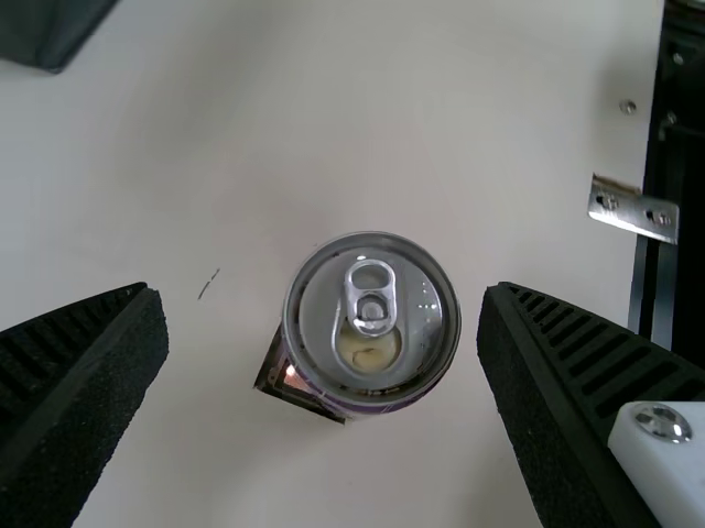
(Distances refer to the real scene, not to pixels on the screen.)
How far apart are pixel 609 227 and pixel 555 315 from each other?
0.876ft

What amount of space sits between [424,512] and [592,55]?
0.393 metres

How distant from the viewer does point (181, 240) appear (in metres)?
0.296

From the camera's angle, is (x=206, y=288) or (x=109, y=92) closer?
(x=206, y=288)

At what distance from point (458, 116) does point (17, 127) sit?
1.114ft

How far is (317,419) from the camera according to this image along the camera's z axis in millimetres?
260

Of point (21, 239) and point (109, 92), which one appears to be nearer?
point (21, 239)

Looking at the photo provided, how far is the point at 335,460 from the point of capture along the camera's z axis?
25.3 centimetres

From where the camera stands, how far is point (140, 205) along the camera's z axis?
0.996 ft

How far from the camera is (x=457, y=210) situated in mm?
316

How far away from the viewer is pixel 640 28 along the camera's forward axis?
0.395 m

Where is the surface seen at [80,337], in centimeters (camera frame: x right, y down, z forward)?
(-5.9, 1.7, 9.2)

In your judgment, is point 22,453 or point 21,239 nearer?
point 22,453

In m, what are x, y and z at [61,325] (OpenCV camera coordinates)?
(-0.064, 0.015, 0.094)

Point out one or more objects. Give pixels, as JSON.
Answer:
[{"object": "can", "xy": [371, 321]}, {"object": "scanner window", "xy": [293, 378]}]

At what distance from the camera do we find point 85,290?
28.0 cm

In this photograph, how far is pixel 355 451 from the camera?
25.5 centimetres

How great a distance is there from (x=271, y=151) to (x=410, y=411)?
21.0 cm
